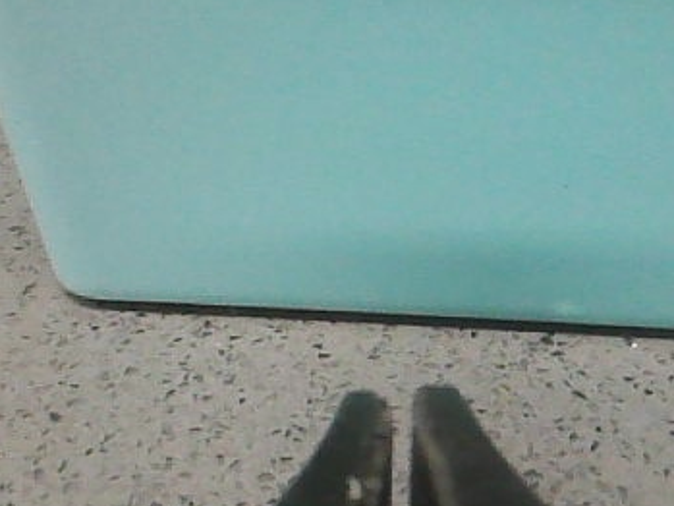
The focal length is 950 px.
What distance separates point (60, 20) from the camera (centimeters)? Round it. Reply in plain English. Point (60, 20) has a depth from the camera of 17 centimetres.
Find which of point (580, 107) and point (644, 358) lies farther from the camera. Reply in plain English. From the camera's viewpoint, the farther of point (580, 107) and point (644, 358) is point (644, 358).
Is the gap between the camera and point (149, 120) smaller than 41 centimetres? yep
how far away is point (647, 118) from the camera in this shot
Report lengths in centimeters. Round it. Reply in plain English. Relative to the camera, point (647, 118) sits at a depth of 16 centimetres.
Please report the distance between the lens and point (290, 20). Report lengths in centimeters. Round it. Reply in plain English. The estimated depth of point (290, 20) from the camera is 16 centimetres.
